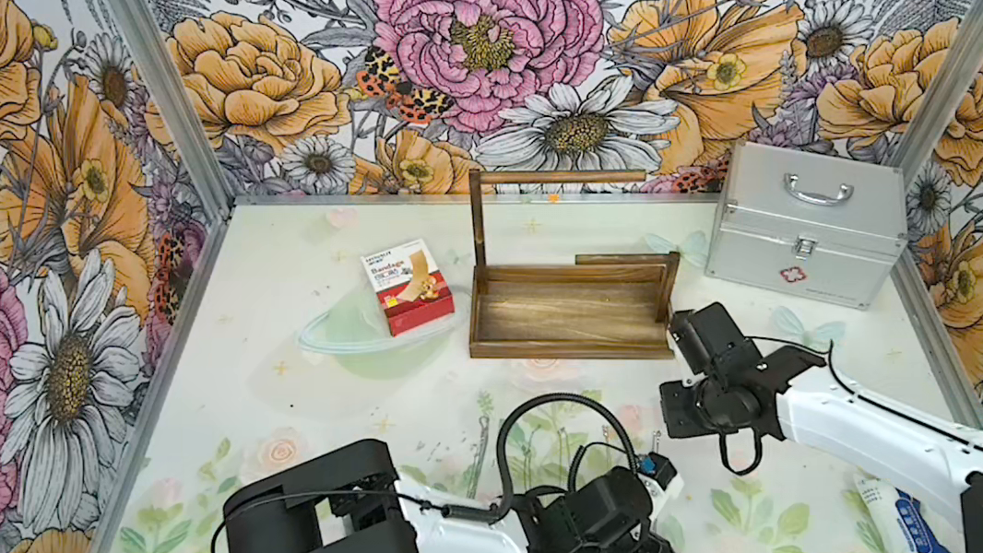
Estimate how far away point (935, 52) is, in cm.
106.0
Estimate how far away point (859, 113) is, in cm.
115.0
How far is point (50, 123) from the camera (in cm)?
83.3
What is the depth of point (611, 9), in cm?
100.5
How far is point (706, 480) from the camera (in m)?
0.93
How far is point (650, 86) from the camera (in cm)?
110.6
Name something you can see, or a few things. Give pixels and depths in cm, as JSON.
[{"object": "red white small box", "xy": [412, 293], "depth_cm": 105.7}]
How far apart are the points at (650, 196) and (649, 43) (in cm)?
33.3
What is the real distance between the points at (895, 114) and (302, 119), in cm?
97.6
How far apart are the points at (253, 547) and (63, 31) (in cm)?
72.1
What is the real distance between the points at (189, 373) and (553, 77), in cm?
70.4
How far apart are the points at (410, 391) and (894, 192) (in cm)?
76.6
